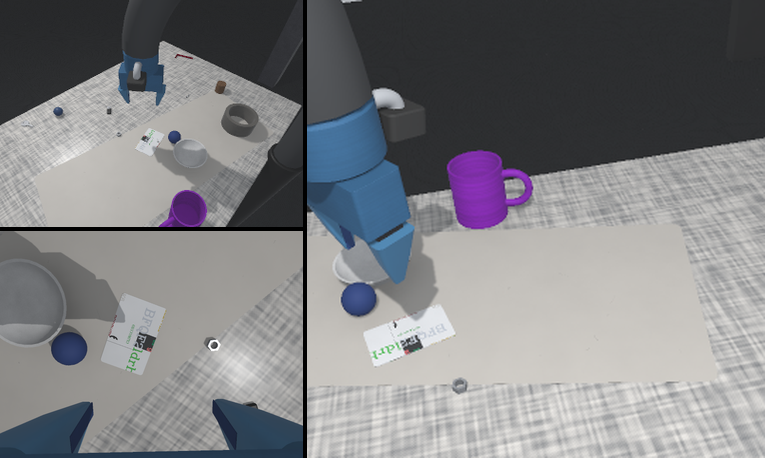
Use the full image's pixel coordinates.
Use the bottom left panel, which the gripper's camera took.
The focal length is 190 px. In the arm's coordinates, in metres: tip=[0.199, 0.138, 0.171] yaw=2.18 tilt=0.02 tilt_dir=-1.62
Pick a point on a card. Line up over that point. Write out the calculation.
Card: at (133, 334)
Going straight down, the gripper lands at: (153, 355)
Error right in the image ≈ -0.023 m
Error up in the image ≈ 0.026 m
Image right, in the arm's axes = (cos(yaw), sin(yaw)) = (cos(2.18), sin(2.18)) = (-0.572, 0.820)
Image up, in the arm's axes = (-sin(yaw), cos(yaw)) = (-0.820, -0.572)
Move = error right × image right + error up × image up = -0.023 × (-0.572, 0.820) + 0.026 × (-0.820, -0.572) = (-0.008, -0.034) m
Goal = tip + move = (0.199, 0.138) + (-0.008, -0.034) = (0.191, 0.104) m
Distance to move = √((-0.008)² + (-0.034)²) = 0.035 m
Lined up before moving (within 0.02 m)? 0.035 ≥ 0.02, so no
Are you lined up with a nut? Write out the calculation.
Nut: at (215, 347)
Going straight down, the gripper lands at: (153, 355)
Error right in the image ≈ 0.074 m
Error up in the image ≈ 0.010 m
Image right, in the arm's axes = (cos(yaw), sin(yaw)) = (cos(2.18), sin(2.18)) = (-0.572, 0.820)
Image up, in the arm's axes = (-sin(yaw), cos(yaw)) = (-0.820, -0.572)
Move = error right × image right + error up × image up = 0.074 × (-0.572, 0.820) + 0.010 × (-0.820, -0.572) = (-0.051, 0.055) m
Goal = tip + move = (0.199, 0.138) + (-0.051, 0.055) = (0.148, 0.193) m
Distance to move = √((-0.051)² + 0.055²) = 0.075 m
Lined up (within 0.02 m)? 0.075 ≥ 0.02, so no
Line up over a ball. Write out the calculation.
Ball: at (69, 348)
Going straight down, the gripper lands at: (153, 355)
Error right in the image ≈ -0.085 m
Error up in the image ≈ 0.017 m
Image right, in the arm's axes = (cos(yaw), sin(yaw)) = (cos(2.18), sin(2.18)) = (-0.572, 0.820)
Image up, in the arm's axes = (-sin(yaw), cos(yaw)) = (-0.820, -0.572)
Move = error right × image right + error up × image up = -0.085 × (-0.572, 0.820) + 0.017 × (-0.820, -0.572) = (0.035, -0.079) m
Goal = tip + move = (0.199, 0.138) + (0.035, -0.079) = (0.234, 0.059) m
Distance to move = √(0.035² + (-0.079)²) = 0.086 m
Lined up before moving (within 0.02 m)? 0.086 ≥ 0.02, so no
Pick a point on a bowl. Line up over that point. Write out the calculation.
Bowl: at (30, 303)
Going straight down, the gripper lands at: (153, 355)
Error right in the image ≈ -0.140 m
Error up in the image ≈ 0.063 m
Image right, in the arm's axes = (cos(yaw), sin(yaw)) = (cos(2.18), sin(2.18)) = (-0.572, 0.820)
Image up, in the arm's axes = (-sin(yaw), cos(yaw)) = (-0.820, -0.572)
Move = error right × image right + error up × image up = -0.140 × (-0.572, 0.820) + 0.063 × (-0.820, -0.572) = (0.028, -0.151) m
Goal = tip + move = (0.199, 0.138) + (0.028, -0.151) = (0.227, -0.013) m
Distance to move = √(0.028² + (-0.151)²) = 0.154 m
Lined up before moving (within 0.02 m)? 0.154 ≥ 0.02, so no
